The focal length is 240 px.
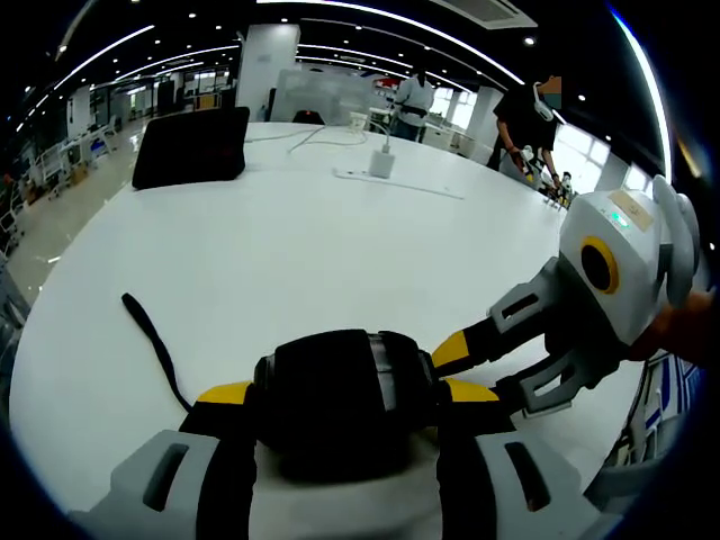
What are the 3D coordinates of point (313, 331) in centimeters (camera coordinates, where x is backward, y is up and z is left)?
(-18.7, -4.5, 3.3)

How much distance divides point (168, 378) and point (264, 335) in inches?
3.43

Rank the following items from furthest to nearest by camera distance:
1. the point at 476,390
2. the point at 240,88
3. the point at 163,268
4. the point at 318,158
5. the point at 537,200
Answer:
1. the point at 240,88
2. the point at 537,200
3. the point at 318,158
4. the point at 163,268
5. the point at 476,390

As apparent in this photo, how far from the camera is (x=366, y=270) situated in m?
0.25

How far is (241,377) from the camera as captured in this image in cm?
14.5

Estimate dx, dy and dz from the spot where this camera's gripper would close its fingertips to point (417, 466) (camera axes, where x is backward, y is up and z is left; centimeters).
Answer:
(-0.5, -7.3, -4.0)

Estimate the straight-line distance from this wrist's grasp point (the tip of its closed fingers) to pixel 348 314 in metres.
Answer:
0.09

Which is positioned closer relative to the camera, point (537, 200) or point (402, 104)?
point (537, 200)

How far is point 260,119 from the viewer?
380.0 centimetres

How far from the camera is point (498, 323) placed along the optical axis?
13.3cm

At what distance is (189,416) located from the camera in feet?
0.21

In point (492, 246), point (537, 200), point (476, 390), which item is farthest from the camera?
point (537, 200)

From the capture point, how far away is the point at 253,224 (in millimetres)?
273

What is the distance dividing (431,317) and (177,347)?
9.00 inches

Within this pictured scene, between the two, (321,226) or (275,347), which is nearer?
(275,347)

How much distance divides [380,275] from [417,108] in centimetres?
287.4

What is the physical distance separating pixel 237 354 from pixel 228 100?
5528 mm

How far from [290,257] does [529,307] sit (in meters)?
0.22

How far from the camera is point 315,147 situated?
1.853 feet

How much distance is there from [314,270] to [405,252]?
0.387ft

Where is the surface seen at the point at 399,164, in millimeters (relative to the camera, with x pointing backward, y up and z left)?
(-591, 300, -123)

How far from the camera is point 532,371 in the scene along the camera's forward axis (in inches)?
4.05

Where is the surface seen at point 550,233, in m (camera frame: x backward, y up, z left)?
(-0.565, 0.134, -0.631)

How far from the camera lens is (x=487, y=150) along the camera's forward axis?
402.3cm

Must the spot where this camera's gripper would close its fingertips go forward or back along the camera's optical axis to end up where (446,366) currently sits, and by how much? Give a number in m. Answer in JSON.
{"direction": "forward", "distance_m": 0.029}

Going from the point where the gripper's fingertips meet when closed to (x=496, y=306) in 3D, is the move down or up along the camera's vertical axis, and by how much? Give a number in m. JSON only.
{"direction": "up", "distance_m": 0.037}

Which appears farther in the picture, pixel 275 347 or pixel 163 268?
pixel 163 268
